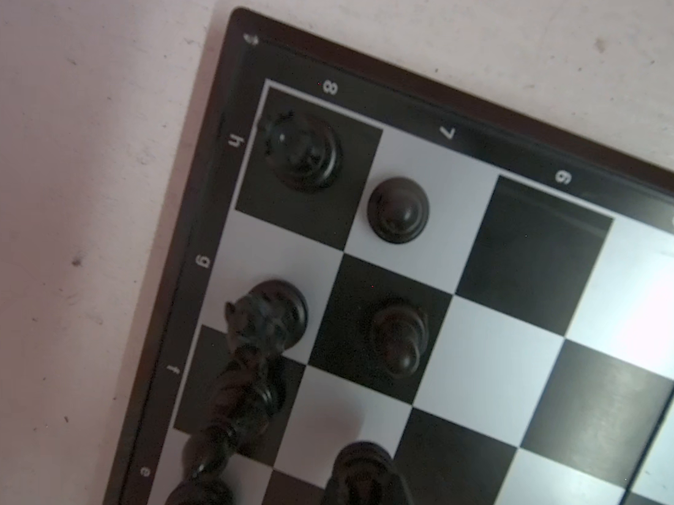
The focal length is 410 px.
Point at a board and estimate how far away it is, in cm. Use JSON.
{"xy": [657, 430], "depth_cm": 11.2}
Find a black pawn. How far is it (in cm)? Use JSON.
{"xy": [396, 205], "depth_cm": 9.9}
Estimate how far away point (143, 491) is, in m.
0.125
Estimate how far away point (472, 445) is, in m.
0.116
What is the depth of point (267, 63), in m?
0.106
